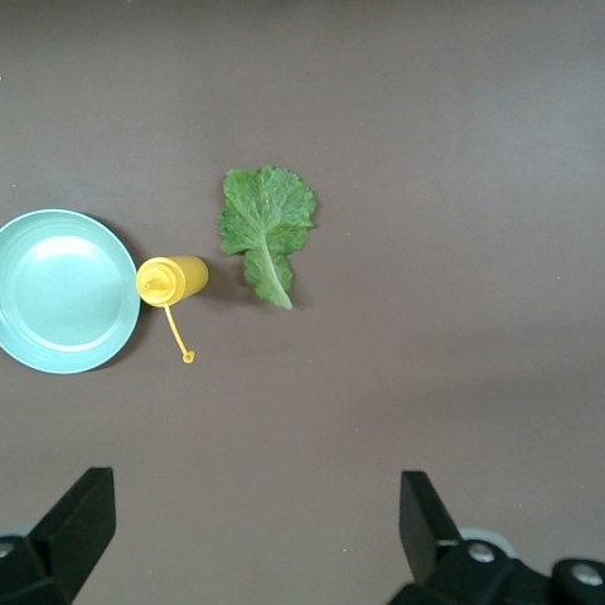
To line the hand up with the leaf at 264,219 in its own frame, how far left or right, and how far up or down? Left 2.1 cm and up 11.1 cm.
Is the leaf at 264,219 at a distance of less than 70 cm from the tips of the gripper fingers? Yes.
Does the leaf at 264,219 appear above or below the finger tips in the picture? Above.
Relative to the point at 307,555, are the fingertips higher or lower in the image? Higher.
